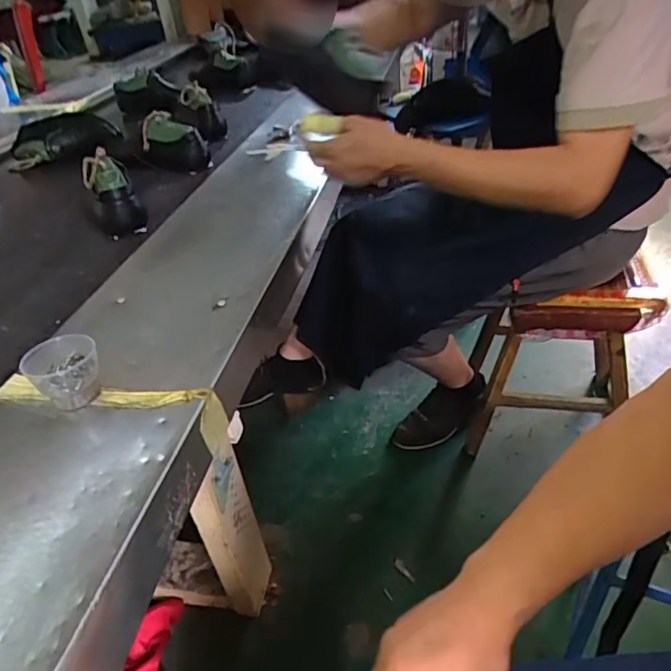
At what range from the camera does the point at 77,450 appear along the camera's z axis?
46.7cm

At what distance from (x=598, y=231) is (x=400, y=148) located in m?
0.413

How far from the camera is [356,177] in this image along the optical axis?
0.800m

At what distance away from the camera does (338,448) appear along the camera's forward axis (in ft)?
4.526

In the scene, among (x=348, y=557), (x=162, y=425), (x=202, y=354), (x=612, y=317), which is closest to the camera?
(x=162, y=425)

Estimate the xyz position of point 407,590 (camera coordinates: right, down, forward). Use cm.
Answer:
(14.0, 49.5, 105.0)

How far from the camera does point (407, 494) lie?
1.200m

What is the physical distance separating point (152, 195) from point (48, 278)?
0.999 feet

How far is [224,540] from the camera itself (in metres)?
0.849

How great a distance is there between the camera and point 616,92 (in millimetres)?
693

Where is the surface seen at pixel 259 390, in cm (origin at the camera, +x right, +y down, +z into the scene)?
(-19.2, 13.8, 136.3)

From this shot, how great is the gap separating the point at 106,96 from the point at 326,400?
1.102 m

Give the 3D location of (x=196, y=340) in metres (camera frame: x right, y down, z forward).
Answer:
(-0.148, 0.006, 0.575)

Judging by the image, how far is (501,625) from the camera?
365 mm

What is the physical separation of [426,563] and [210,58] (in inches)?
63.89

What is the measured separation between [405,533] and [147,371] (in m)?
0.770

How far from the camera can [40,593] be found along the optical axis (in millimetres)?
364

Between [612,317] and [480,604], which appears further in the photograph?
[612,317]

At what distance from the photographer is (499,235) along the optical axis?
0.973 meters

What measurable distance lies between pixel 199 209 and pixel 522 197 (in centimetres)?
46.5

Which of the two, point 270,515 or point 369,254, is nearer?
point 369,254

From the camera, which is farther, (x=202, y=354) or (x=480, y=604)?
(x=202, y=354)

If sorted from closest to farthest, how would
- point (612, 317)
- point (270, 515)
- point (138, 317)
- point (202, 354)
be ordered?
point (202, 354)
point (138, 317)
point (612, 317)
point (270, 515)
